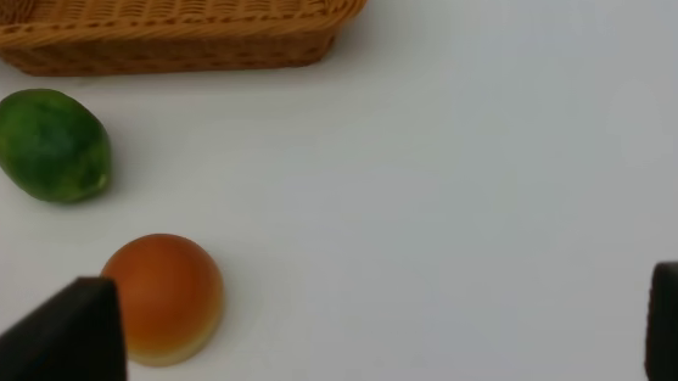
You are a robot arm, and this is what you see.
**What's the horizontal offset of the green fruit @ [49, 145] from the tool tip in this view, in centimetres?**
17.8 centimetres left to line up with the green fruit @ [49, 145].

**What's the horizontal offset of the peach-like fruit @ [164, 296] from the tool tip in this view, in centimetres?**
9.6 centimetres left to line up with the peach-like fruit @ [164, 296].

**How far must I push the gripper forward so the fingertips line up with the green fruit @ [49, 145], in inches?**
12.0 inches along the approach axis.

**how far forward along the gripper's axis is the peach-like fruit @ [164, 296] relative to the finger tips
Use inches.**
8.5 inches more.

